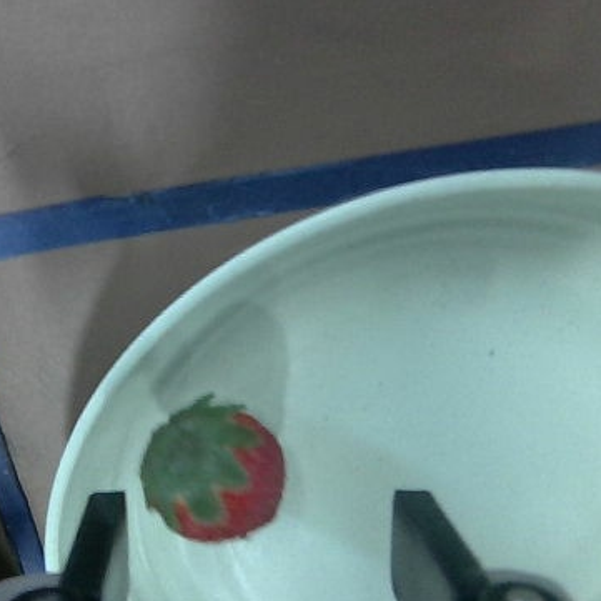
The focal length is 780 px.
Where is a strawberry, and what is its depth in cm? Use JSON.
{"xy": [213, 466], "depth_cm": 16.8}
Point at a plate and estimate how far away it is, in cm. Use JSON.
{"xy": [498, 342], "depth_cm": 18.2}
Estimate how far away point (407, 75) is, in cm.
15.7
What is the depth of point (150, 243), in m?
0.174
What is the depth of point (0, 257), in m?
0.175
